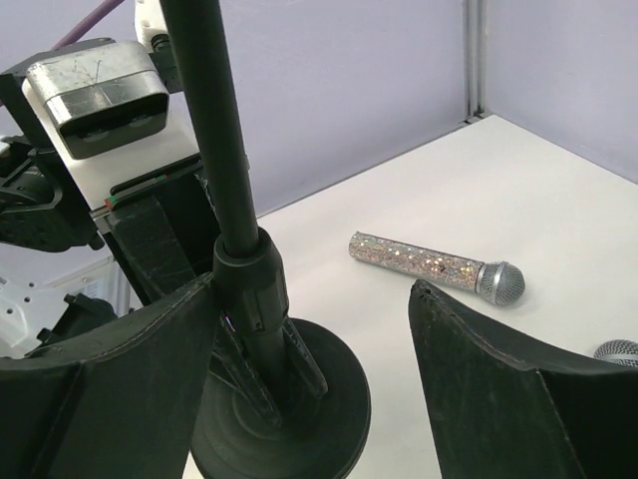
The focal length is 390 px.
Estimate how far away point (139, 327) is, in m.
0.092
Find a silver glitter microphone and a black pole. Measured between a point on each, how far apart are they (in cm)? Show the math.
Silver glitter microphone: at (496, 281), depth ≈ 43.7 cm
Black pole: at (193, 20), depth ≈ 7.9 cm
Gap across the image ≈ 24.3 cm
Depth gap = 43.7 − 7.9 = 35.8 cm
Distance = √(gap across the image² + depth gap²) = √(24.3² + 35.8²) = 43.3 cm
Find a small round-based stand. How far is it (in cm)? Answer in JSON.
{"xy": [302, 371], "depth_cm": 19.4}
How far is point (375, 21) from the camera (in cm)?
67.1
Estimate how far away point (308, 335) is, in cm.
24.7
